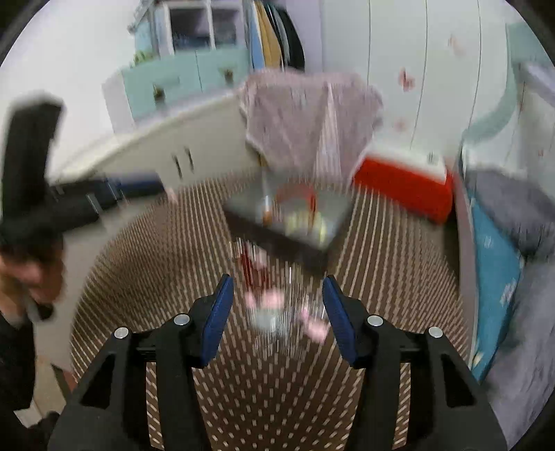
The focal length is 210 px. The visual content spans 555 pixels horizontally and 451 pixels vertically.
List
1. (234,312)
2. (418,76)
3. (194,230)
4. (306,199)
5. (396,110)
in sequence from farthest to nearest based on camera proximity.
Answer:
(396,110) → (418,76) → (194,230) → (306,199) → (234,312)

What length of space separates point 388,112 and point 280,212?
142.4 centimetres

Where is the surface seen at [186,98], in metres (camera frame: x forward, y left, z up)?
(0.799, 0.414, 0.590)

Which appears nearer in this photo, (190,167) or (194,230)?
(194,230)

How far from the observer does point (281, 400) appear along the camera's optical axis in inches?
5.95

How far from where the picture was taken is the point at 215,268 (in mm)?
272

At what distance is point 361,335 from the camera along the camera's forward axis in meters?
0.070

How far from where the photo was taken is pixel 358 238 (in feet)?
0.954

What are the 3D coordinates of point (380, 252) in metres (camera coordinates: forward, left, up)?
(0.269, -0.142, -0.036)

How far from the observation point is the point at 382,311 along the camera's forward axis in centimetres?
20.9

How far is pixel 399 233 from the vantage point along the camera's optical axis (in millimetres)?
287

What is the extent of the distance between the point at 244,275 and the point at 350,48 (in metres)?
1.603

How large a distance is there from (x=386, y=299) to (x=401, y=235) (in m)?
0.113

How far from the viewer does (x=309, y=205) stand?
30.8 centimetres

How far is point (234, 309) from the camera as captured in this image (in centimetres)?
22.9

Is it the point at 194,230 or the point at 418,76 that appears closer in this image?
the point at 194,230

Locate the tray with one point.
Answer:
[333,215]

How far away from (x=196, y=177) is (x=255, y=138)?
1.280 ft
